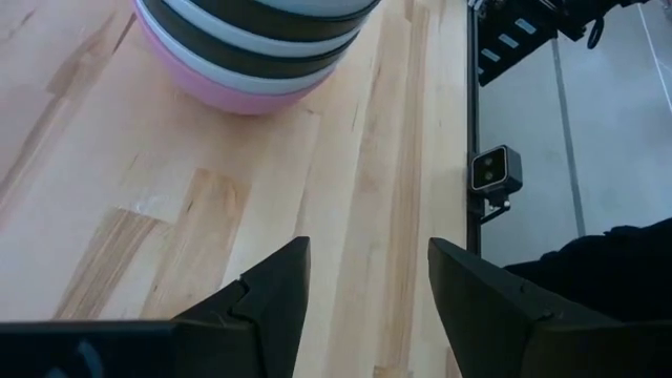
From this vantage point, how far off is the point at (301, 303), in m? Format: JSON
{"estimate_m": 0.092}
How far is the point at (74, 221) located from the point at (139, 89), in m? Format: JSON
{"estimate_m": 0.110}
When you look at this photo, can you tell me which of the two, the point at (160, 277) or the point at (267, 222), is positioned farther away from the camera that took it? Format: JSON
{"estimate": "point at (267, 222)"}
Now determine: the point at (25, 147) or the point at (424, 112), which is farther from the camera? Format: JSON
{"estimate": "point at (424, 112)"}
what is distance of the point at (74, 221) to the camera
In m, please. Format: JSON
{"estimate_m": 0.218}
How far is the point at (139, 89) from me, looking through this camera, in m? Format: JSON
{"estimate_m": 0.263}
